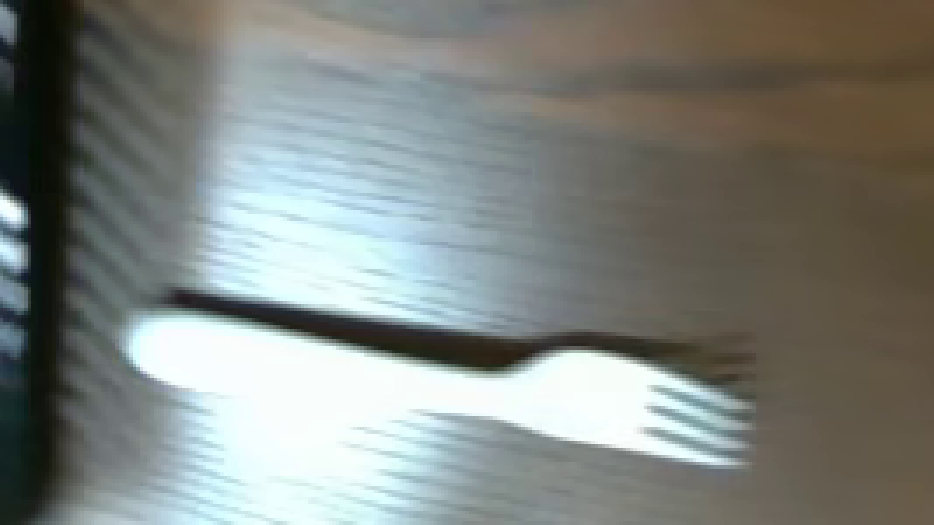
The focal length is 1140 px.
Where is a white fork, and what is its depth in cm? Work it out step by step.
Position in the image: (578, 397)
Edge pixels: (126, 334), (746, 422)
Apparent size = √((746 − 126)² + (422 − 334)²) = 626 px
Actual size ≈ 16.9 cm
Depth = focal length × actual size / apparent size = 1140 × 16.9 / 626 = 30.8 cm
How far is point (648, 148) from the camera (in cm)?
26.7
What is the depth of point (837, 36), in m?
0.249
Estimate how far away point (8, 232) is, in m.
0.284
